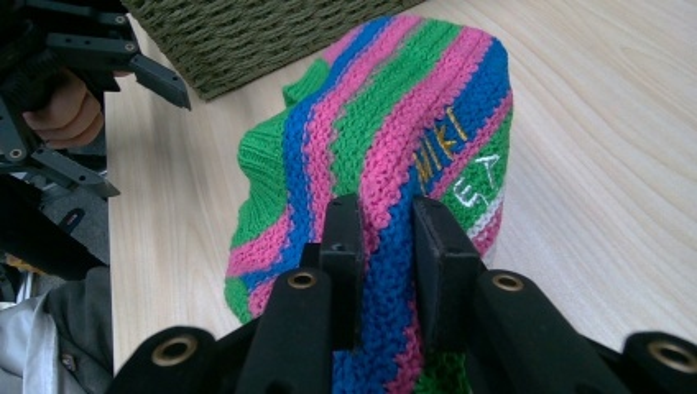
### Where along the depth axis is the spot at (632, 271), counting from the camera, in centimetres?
Depth: 19.2cm.

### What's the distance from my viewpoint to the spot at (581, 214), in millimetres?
It's about 212mm away.

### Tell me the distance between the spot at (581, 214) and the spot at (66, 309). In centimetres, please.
I get 48.2cm.

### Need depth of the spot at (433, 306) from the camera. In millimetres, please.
The spot at (433, 306) sits about 72mm away.

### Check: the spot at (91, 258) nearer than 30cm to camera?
no

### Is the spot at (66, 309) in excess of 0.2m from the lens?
yes

